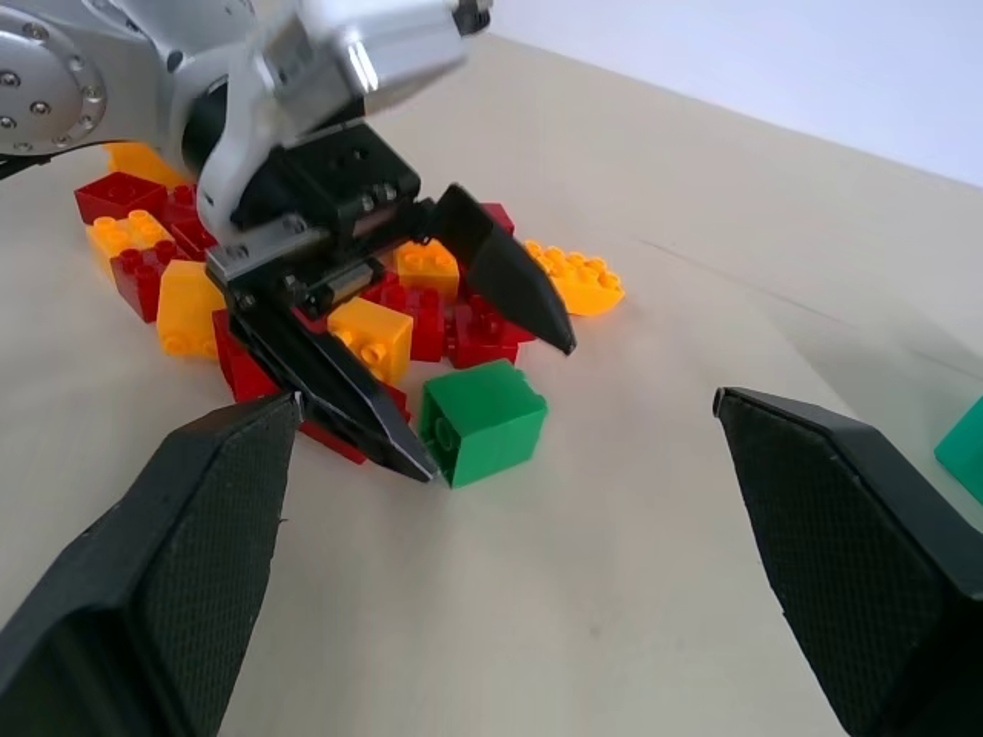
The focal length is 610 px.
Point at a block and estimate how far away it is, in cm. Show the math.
Location: (484, 423)
Opposite edges: (463, 371), (503, 469)
Span in pixels = sqrt((503 - 463)^2 + (469 - 371)^2) = 106 px
True span ≈ 4.0 cm
Distance = focal length * true span / span in pixels = 610 * 4.0 / 106 = 23.0 cm
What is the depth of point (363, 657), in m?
0.171
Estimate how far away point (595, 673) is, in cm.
17.6
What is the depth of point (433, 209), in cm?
22.5
